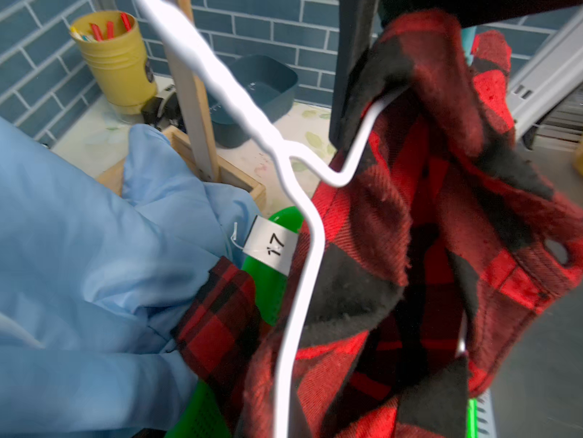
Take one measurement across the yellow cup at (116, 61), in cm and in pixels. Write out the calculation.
True span ≈ 10.8 cm
Edges: (93, 74), (144, 46)
Apparent span = √((144 - 93)² + (74 - 46)²) = 58 px
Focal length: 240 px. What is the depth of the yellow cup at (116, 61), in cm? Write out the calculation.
Distance = focal length · true span / apparent span = 240 · 10.8 / 58 = 44.7 cm
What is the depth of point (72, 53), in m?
0.554
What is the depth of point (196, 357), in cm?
24.2
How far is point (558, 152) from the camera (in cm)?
56.4
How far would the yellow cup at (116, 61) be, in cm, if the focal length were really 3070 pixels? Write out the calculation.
Distance = focal length · true span / apparent span = 3070 · 10.8 / 58 = 571.7 cm
